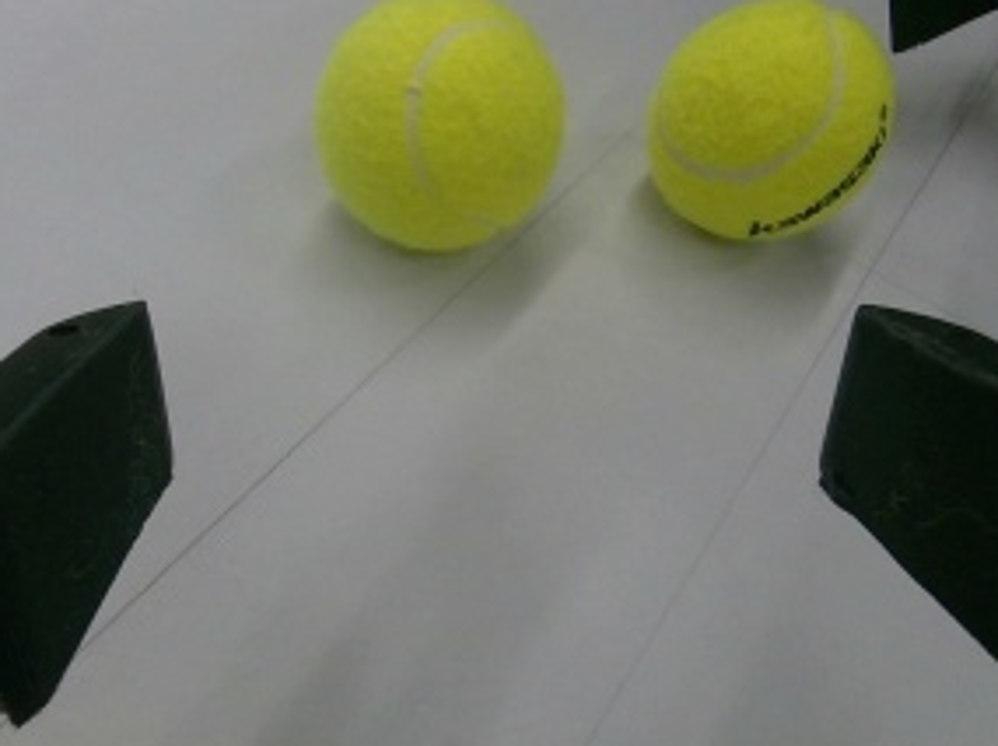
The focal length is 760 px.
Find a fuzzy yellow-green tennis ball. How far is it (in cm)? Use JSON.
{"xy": [439, 85], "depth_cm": 17.4}
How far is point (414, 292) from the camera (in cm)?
21.5
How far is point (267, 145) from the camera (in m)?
0.24
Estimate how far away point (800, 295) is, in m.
0.23
